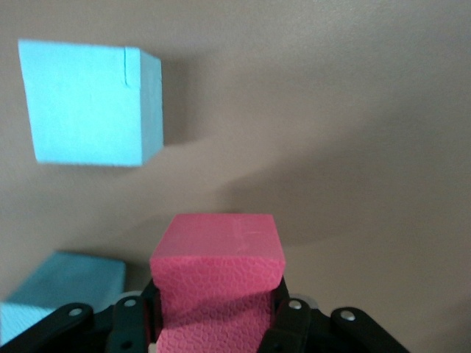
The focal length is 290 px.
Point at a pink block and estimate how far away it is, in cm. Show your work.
Position in the image: (218, 264)
Edge pixels: (154, 283), (279, 283)
Apparent span = 279 - 154 = 125 px
True span: about 5.7 cm
Distance from the camera = focal length * true span / apparent span = 290 * 5.7 / 125 = 13.2 cm
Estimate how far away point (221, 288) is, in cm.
12.8
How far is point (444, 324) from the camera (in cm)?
28.2
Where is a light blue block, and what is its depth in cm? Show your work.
Position in the image: (93, 95)
Edge pixels: (90, 45), (90, 164)
Apparent span = 164 - 45 = 119 px
True span: about 6.1 cm
Distance from the camera = focal length * true span / apparent span = 290 * 6.1 / 119 = 14.9 cm
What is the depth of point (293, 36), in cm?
19.9
